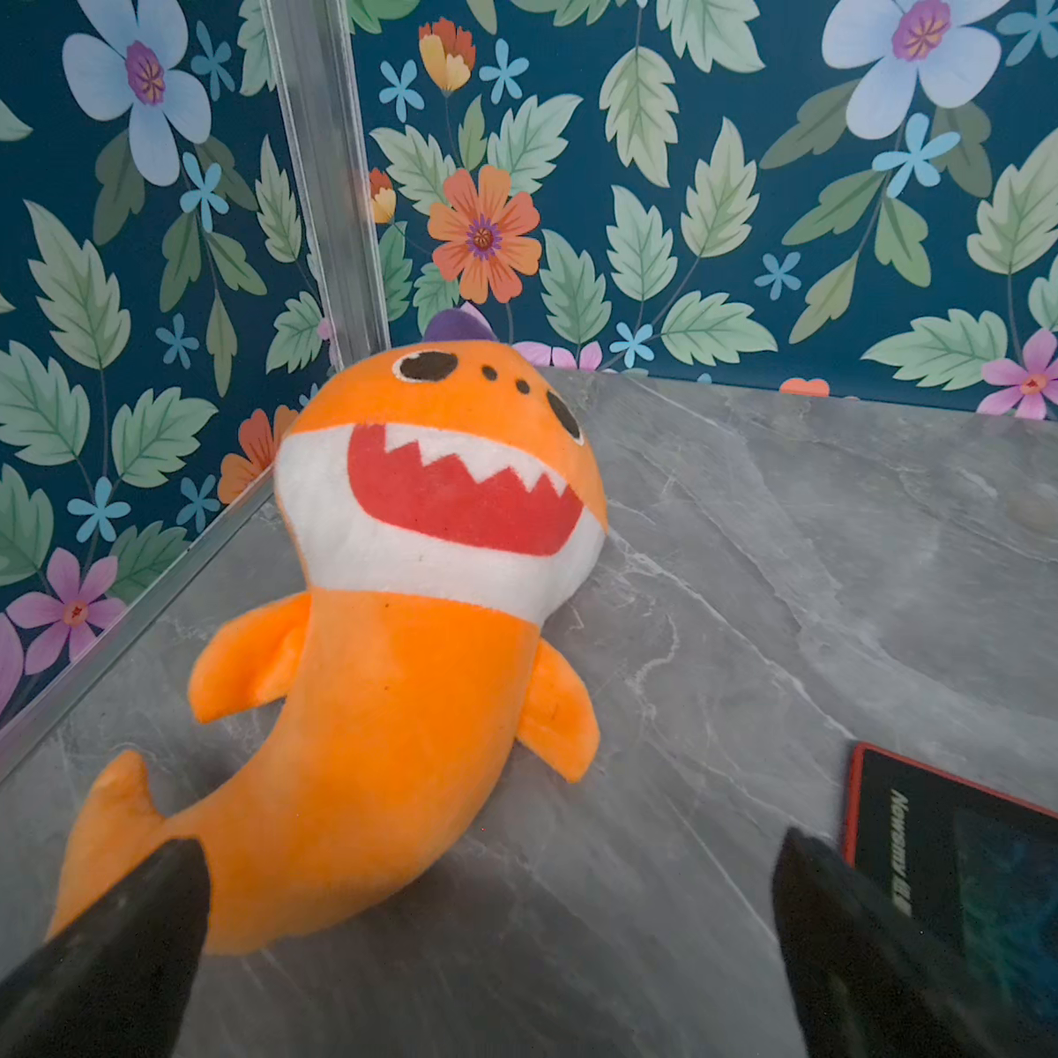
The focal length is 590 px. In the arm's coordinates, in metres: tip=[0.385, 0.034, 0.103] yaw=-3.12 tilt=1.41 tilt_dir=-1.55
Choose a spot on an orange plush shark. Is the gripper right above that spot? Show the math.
Orange plush shark: at (408, 622)
Where the gripper would land: (522, 1049)
Error right in the picture ≈ -0.031 m
Error up in the picture ≈ 0.078 m
Picture right, in the arm's axes = (cos(yaw), sin(yaw)) = (cos(-3.12), sin(-3.12)) = (-1.000, -0.022)
Picture up, in the arm's axes = (-sin(yaw), cos(yaw)) = (0.022, -1.000)
Move = error right × picture right + error up × picture up = -0.031 × (-1.000, -0.022) + 0.078 × (0.022, -1.000) = (0.033, -0.077) m
Target = tip + move = (0.385, 0.034) + (0.033, -0.077) = (0.418, -0.043) m
Distance to move = √(0.033² + (-0.077)²) = 0.084 m
Lined up (within 0.02 m)? 0.084 ≥ 0.02, so no
